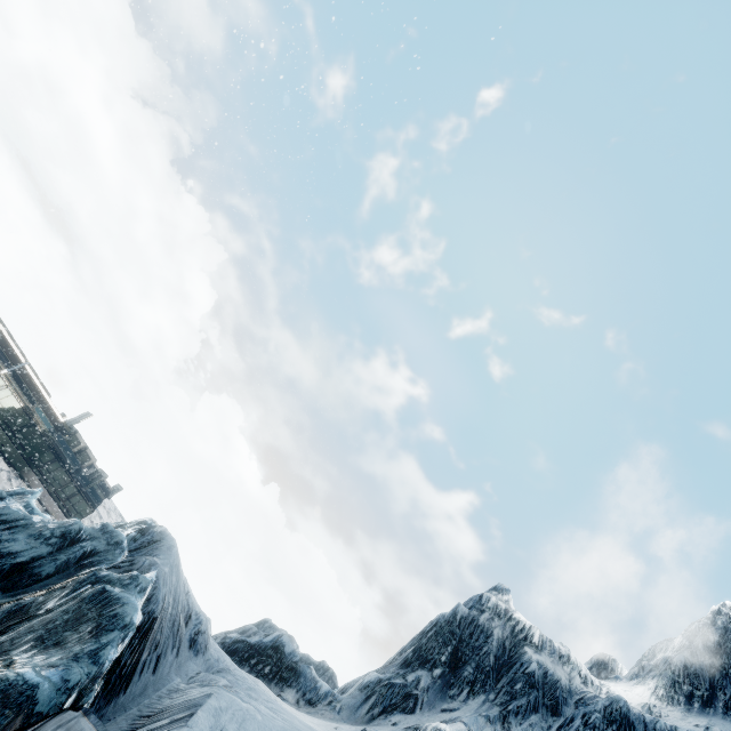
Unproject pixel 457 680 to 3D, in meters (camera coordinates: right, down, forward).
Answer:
(4.53, 15.50, 18.00)

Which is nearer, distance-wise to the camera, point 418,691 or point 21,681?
point 21,681

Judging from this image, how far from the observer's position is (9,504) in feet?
24.3

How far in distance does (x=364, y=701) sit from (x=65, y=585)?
16281mm

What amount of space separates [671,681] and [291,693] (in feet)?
66.0

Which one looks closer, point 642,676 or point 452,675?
point 452,675

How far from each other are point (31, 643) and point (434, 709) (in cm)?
1770

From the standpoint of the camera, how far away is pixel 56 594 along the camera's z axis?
6.04 meters

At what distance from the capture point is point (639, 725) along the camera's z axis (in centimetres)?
1524

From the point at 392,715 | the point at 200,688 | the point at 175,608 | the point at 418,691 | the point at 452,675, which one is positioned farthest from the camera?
the point at 452,675

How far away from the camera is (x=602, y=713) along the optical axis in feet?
49.3

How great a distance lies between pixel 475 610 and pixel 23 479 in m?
36.5

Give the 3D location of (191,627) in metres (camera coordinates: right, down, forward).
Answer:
(-4.86, 7.31, 10.20)

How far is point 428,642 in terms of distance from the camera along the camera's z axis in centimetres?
2005

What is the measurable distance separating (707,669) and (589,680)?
689 centimetres

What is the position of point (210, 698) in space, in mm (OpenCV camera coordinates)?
(-3068, 6601, 7246)

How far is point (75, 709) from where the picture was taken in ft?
13.4

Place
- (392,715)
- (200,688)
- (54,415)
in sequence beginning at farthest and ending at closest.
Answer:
1. (54,415)
2. (392,715)
3. (200,688)

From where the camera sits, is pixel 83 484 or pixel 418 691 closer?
pixel 418 691

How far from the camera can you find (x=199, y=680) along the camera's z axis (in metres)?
9.06

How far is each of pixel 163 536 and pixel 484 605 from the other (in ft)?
67.8

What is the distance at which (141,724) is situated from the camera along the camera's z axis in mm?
6516

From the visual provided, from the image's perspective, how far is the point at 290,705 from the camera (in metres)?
15.5
